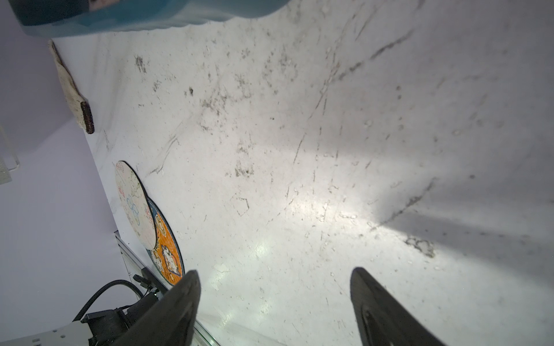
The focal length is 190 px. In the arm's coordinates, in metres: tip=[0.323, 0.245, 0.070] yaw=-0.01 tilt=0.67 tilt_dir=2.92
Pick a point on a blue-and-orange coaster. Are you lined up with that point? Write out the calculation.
Blue-and-orange coaster: at (164, 255)
Going straight down, the gripper lands at: (322, 226)
Error right in the image ≈ -0.292 m
Error up in the image ≈ -0.178 m
Image right, in the arm's axes = (cos(yaw), sin(yaw)) = (cos(-0.01), sin(-0.01)) = (1.000, -0.010)
Image up, in the arm's axes = (-sin(yaw), cos(yaw)) = (0.010, 1.000)
Move = error right · image right + error up · image up = -0.292 · (1.000, -0.010) + (-0.178) · (0.010, 1.000) = (-0.294, -0.175) m
New position = tip + move = (0.323, 0.245) + (-0.294, -0.175) = (0.029, 0.070) m
Distance to move = √((-0.294)² + (-0.175)²) = 0.342 m
Lined up (within 0.02 m)? 0.342 ≥ 0.02, so no
